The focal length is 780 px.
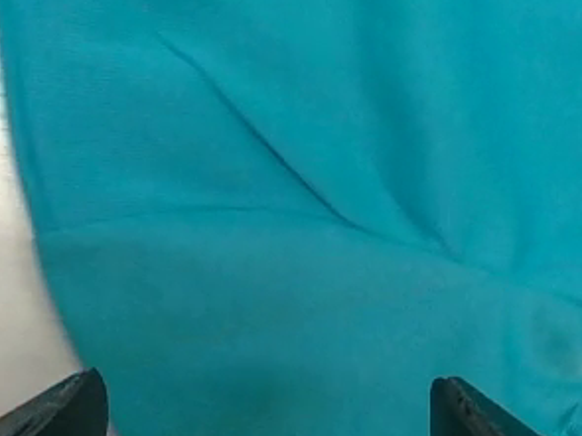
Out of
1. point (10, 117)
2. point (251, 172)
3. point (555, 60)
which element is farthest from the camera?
point (555, 60)

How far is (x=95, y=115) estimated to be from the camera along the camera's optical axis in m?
0.195

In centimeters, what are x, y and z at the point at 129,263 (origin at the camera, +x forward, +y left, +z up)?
(19.8, 4.1, -1.2)

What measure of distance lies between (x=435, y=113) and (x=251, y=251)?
6.8 centimetres

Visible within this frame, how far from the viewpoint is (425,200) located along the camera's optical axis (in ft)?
0.750

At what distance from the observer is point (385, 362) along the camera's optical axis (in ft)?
0.746

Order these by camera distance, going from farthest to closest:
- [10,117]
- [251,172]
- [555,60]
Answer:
1. [555,60]
2. [251,172]
3. [10,117]

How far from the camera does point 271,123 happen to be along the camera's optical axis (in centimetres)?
21.1

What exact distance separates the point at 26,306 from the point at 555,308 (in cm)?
16.1

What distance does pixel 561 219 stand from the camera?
9.81 inches

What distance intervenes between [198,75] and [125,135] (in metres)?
0.025

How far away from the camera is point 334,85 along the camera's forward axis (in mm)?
217

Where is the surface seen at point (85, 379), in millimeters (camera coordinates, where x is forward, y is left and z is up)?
(135, 36, -29)

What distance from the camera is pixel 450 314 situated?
0.234 metres

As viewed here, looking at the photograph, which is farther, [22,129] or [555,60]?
[555,60]

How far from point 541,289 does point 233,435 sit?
0.108 meters

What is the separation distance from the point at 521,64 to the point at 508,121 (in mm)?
18

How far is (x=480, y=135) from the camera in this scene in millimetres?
235

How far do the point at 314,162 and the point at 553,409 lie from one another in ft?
0.382

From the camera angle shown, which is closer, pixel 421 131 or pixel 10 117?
pixel 10 117

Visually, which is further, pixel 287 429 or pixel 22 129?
pixel 287 429

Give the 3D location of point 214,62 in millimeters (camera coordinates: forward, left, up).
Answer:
(205, 20, 40)

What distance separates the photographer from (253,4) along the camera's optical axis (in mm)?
208
